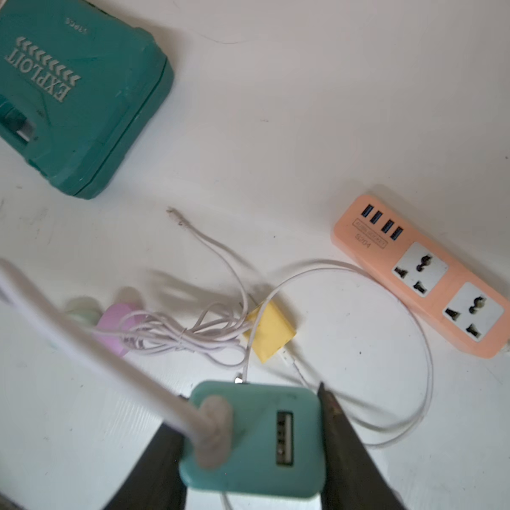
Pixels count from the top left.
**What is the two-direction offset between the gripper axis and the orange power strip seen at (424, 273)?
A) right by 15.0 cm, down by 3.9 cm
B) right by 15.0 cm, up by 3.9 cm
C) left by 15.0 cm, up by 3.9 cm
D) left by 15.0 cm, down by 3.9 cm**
A

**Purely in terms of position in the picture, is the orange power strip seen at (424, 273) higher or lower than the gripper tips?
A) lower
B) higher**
B

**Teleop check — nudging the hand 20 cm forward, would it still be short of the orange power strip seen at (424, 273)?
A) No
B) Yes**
A

